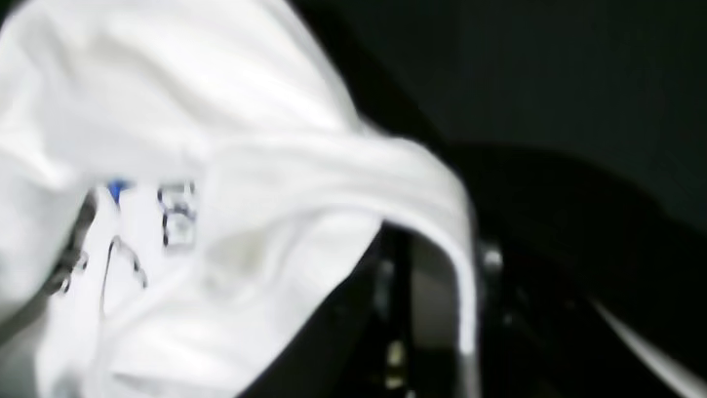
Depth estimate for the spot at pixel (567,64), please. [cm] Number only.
19.1
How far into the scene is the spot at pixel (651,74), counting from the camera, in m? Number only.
0.174
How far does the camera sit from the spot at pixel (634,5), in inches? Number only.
7.1
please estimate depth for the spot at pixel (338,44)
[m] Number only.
0.243
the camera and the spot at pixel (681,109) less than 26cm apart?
Yes
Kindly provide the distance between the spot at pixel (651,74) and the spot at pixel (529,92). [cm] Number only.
4.4
